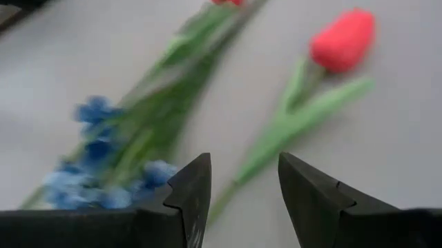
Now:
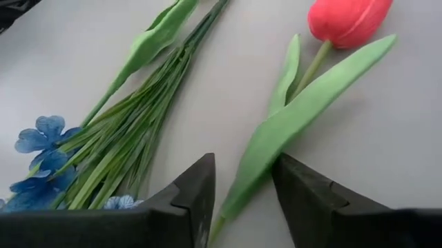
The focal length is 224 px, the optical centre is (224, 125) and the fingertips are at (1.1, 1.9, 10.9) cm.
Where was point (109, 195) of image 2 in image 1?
[149, 160]
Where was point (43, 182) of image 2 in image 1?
[98, 146]
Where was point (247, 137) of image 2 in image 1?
[255, 132]
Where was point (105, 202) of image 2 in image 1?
[146, 165]
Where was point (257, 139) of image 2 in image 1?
[263, 136]
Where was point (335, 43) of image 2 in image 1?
[328, 69]
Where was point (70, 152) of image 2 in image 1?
[116, 125]
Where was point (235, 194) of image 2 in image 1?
[244, 169]
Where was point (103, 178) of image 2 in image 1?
[145, 147]
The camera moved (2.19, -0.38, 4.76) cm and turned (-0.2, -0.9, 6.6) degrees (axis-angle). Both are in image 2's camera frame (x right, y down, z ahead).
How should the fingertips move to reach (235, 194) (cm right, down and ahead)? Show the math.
Match in image 1: (244, 169)
Lens distortion: small
With the camera's turn undone = (244, 169) rotated by (0.2, 0.9, -6.6) degrees = (252, 165)
Parallax in y = 165 − 194 = -29 px
Pixels from centre = 165 − 125 = 40 px
Depth = (focal length × move down − pixels from centre × move ahead) ÷ parallax = (224 × (-0.38) − 40 × 4.76) ÷ (-29) = (-85.12 − 190.4) ÷ (-29) = -275.52 ÷ (-29) = 9.5 cm
Right of the camera = (x − centre x) × depth ÷ focal length = (235 − 224) × 9.5 ÷ 224 = 0.5 cm
Down from the camera = (y − centre y) × depth ÷ focal length = (194 − 125) × 9.5 ÷ 224 = 2.9 cm
Offset = (right, down, depth) − fingertips = (0.5, 2.9, 9.5) − (1.1, 1.9, 10.9) = (-0.6, 1.0, -1.4) cm
Between the fingers? yes
